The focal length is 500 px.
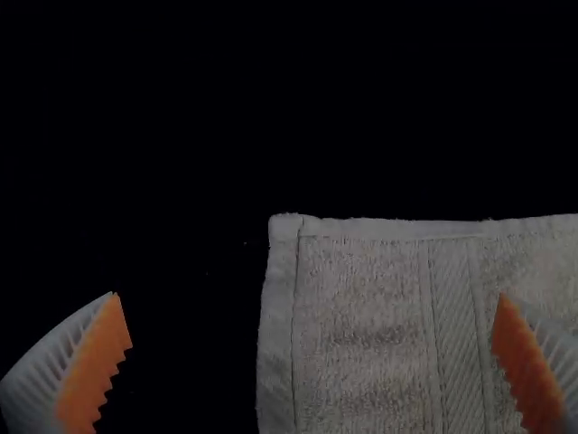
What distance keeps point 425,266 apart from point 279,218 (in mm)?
61

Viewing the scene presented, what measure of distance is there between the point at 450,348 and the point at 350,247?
5.6 centimetres

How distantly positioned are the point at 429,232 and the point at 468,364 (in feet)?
0.19

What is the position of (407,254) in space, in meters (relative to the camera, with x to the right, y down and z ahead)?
(0.037, 0.011, 0.196)

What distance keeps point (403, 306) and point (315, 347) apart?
3.7 centimetres

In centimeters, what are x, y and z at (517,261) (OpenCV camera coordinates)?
(8.6, 1.5, 19.6)

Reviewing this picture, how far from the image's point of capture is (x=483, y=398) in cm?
16.9

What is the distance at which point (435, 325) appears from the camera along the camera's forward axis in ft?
0.60

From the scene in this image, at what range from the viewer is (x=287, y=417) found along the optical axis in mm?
163

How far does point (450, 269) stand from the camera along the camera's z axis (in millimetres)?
194

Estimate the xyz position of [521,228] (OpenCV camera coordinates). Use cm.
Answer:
(9.2, 0.1, 20.5)

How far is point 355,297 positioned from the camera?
186 millimetres

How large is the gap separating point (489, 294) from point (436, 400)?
4.9 cm

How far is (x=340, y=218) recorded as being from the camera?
0.20 meters

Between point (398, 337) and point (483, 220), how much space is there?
6.8cm

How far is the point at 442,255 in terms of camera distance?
0.20 metres

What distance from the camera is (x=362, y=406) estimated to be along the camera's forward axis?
166mm

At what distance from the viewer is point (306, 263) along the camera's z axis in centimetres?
18.9
